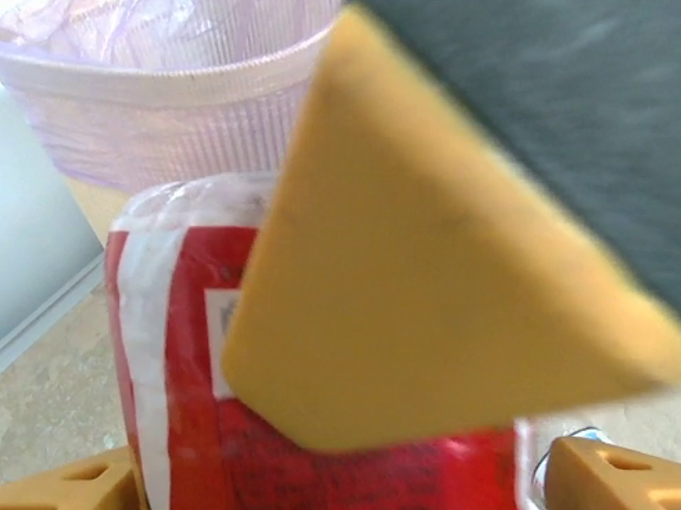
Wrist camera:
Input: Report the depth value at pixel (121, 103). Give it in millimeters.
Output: Looks like 300 millimeters.
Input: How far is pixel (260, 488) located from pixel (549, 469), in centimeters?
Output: ~5.4 centimeters
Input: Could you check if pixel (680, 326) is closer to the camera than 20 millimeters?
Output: No
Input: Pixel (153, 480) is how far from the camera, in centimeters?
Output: About 6.9 centimeters from the camera.
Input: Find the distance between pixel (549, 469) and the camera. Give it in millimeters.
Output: 90 millimeters.
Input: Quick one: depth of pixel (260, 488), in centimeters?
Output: Approximately 6.3 centimeters.
